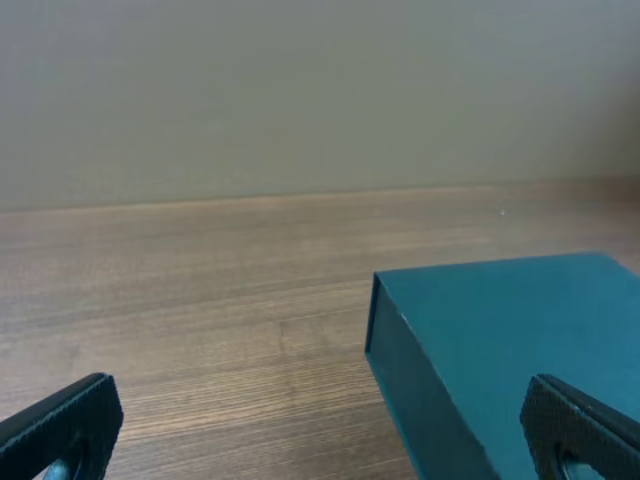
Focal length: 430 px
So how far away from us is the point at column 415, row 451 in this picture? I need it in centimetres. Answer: 26.7 cm
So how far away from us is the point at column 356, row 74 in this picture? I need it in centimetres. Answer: 58.2 cm
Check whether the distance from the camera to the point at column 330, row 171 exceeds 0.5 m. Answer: yes
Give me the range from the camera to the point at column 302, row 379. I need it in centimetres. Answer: 33.0 cm
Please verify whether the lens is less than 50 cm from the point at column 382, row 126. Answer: no
